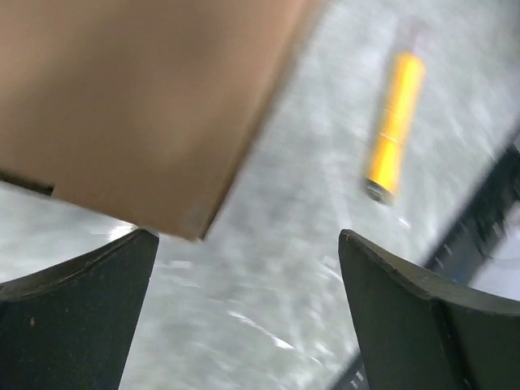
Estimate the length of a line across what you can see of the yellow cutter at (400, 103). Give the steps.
Actual span: about 15.2 cm
Opposite edges: (377, 200), (419, 30)
Span in pixels = sqrt((419 - 377)^2 + (200 - 30)^2) = 175 px
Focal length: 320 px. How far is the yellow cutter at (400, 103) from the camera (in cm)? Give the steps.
Distance from the camera = focal length * actual span / span in pixels = 320 * 15.2 / 175 = 27.8 cm
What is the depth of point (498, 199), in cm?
42.6
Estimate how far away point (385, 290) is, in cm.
9.3
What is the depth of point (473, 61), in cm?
32.6
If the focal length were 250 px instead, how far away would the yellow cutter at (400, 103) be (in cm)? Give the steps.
Distance from the camera = focal length * actual span / span in pixels = 250 * 15.2 / 175 = 21.7 cm
